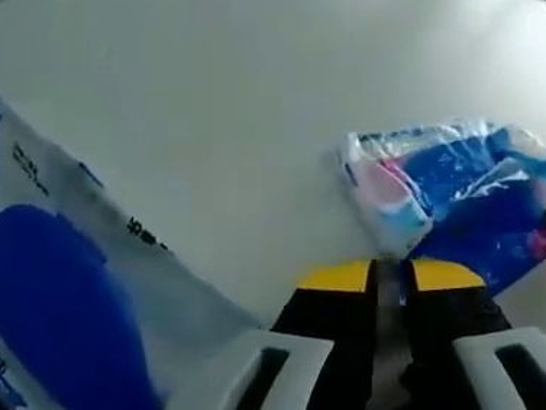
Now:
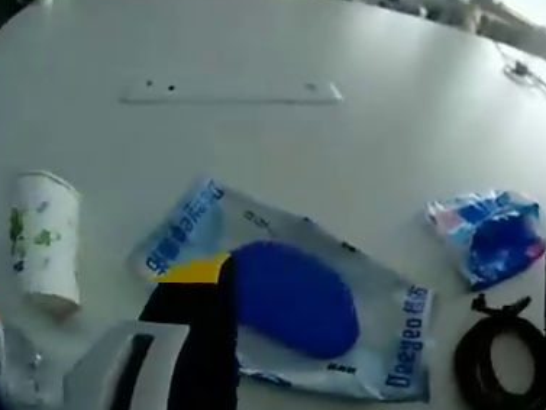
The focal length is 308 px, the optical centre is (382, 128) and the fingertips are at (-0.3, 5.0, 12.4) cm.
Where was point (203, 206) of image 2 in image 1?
out of view
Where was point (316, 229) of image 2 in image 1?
[91, 186]
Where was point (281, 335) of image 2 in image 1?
[29, 361]
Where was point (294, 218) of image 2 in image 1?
[68, 162]
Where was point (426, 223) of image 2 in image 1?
[341, 177]
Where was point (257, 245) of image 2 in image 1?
[12, 212]
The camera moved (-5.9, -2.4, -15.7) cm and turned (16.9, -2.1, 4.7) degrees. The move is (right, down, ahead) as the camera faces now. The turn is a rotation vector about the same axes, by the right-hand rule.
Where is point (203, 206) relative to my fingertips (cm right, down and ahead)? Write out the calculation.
Match in image 1: out of view, so can't triangulate
Depth: about 19.7 cm
Right of the camera: about -13.4 cm
Down from the camera: about 5.8 cm
From the fingertips = (right, down, depth) - fingertips = (-13.4, 5.8, 19.7) - (-0.3, 5.0, 12.4) = (-13.1, 0.8, 7.3) cm
Is that point where the fingertips would close? no
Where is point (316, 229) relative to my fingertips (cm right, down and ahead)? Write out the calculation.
Match in image 1: (91, 186)
Lens distortion: too large to triangulate
Depth: about 23.0 cm
Right of the camera: about -5.2 cm
Down from the camera: about 7.9 cm
From the fingertips = (right, down, depth) - fingertips = (-5.2, 7.9, 23.0) - (-0.3, 5.0, 12.4) = (-4.9, 2.9, 10.6) cm
Is that point where the fingertips would close? no
